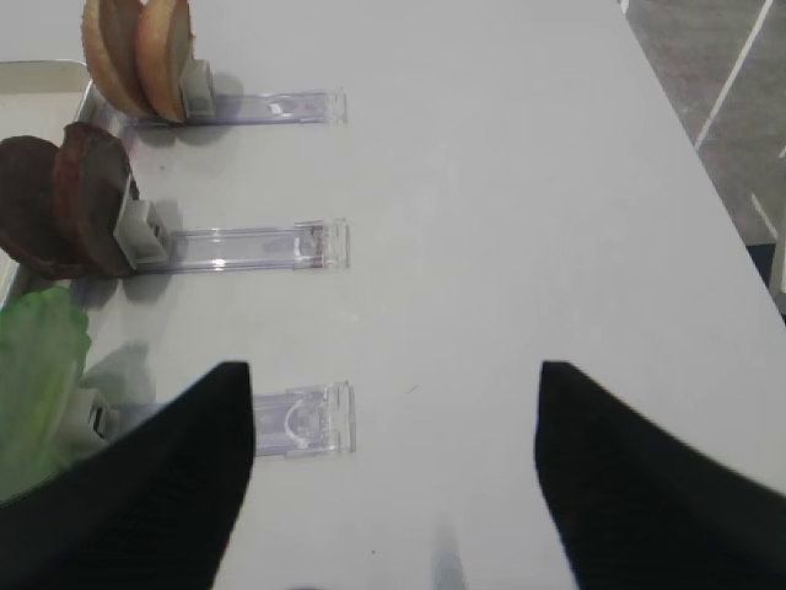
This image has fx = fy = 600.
In this image, the depth of the lettuce at 37,382 is roughly 27.6 centimeters.
The sideways correction needed to align the end effector with the lettuce at 37,382 is 16.3 centimeters to the left.
